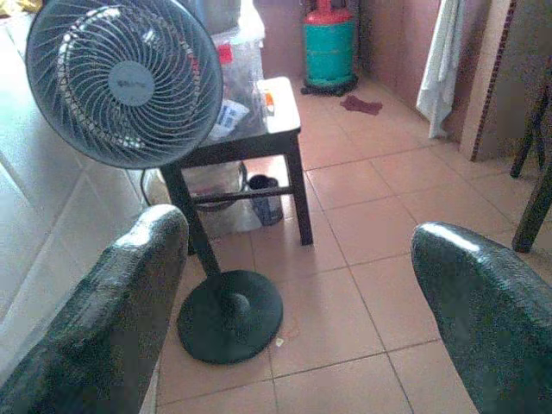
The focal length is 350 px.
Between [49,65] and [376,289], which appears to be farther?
[376,289]

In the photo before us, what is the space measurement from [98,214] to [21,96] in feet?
0.825

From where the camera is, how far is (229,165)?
1.021 m

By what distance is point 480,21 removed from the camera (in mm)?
1177

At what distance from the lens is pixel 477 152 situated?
52.38 inches

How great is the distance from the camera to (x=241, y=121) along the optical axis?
84.1 cm

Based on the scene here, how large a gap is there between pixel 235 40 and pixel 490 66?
3.020ft

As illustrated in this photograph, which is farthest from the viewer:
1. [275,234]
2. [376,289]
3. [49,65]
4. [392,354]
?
[275,234]

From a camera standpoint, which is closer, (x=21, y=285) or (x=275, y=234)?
(x=21, y=285)

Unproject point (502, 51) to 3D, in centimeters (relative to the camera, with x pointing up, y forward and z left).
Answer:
(49.5, 112.0, -71.5)

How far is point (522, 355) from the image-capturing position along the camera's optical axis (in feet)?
0.200

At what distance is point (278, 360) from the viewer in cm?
84.6

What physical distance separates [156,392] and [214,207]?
51.5cm

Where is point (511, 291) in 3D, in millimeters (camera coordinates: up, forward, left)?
(-16, 64, -43)

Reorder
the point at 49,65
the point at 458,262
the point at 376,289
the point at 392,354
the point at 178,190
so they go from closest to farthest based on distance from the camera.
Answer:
1. the point at 458,262
2. the point at 49,65
3. the point at 178,190
4. the point at 392,354
5. the point at 376,289

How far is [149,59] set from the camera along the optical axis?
0.467 metres

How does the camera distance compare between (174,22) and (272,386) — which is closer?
(174,22)

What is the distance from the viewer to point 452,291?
0.271 feet

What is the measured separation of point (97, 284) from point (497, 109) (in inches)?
57.64

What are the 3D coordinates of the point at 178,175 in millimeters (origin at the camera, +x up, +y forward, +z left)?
(60, 691, 196)

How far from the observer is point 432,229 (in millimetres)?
94

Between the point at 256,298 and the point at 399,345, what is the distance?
14.89 inches

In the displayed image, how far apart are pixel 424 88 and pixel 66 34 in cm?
127.5
